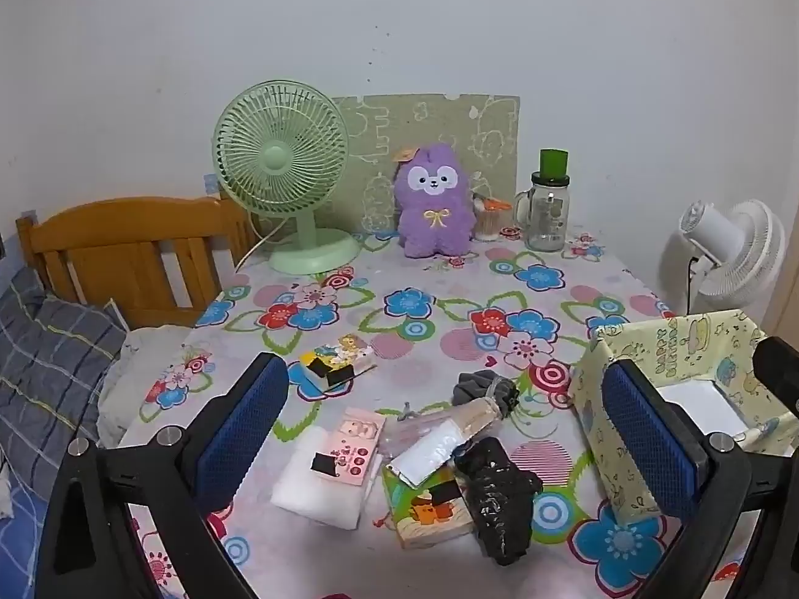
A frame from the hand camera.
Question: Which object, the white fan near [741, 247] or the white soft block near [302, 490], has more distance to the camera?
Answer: white fan

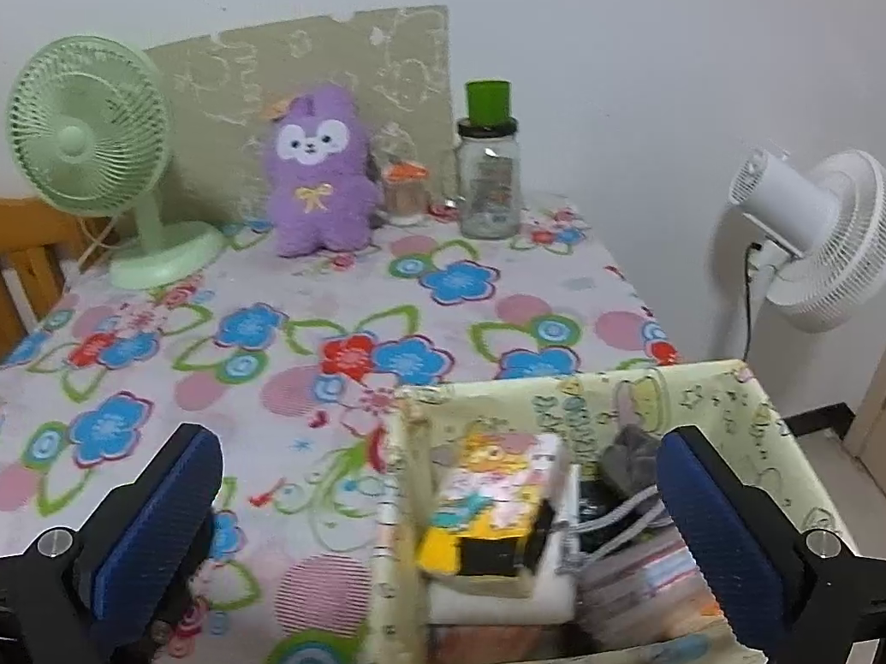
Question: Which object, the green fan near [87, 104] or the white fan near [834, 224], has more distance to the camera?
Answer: white fan

